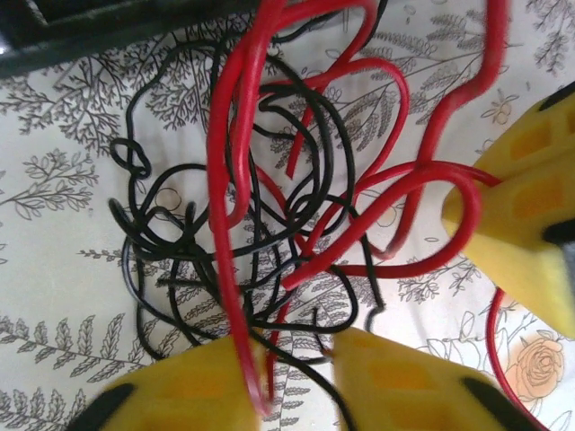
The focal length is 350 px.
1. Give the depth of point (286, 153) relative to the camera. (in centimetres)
11.4 cm.
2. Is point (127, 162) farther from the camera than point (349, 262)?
No.
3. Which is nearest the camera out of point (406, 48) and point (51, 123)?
Point (51, 123).
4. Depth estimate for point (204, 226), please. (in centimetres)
10.8 cm.
